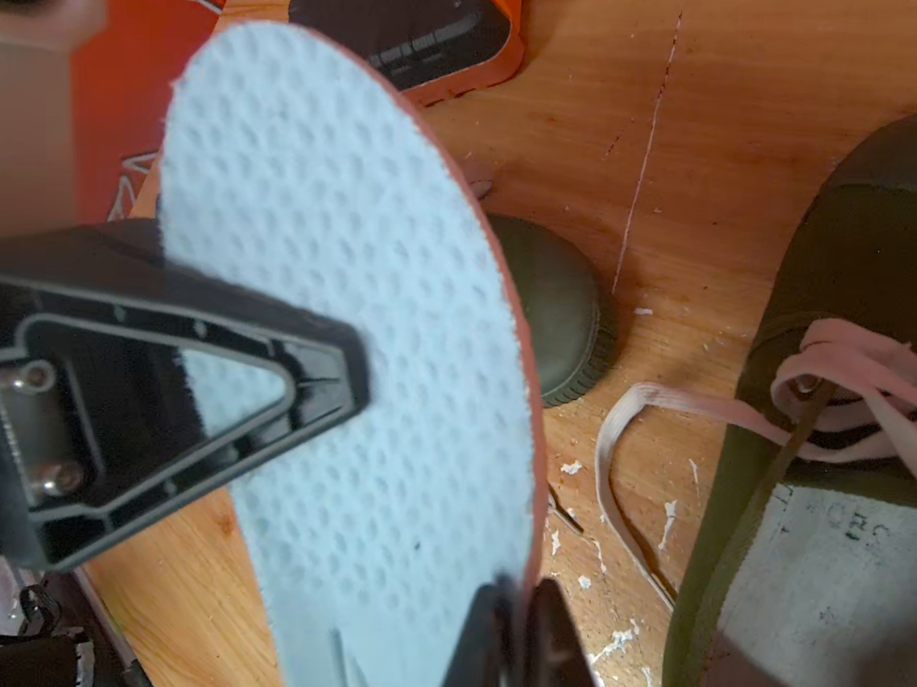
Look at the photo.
<question>Quick one: lateral offset from the jaws to the green canvas shoe @ 914,461?</question>
<answer>98 mm right or so.</answer>
<question>In the direction the gripper is pointing, how far off is the green canvas shoe @ 914,461?</question>
<answer>43 mm ahead.</answer>
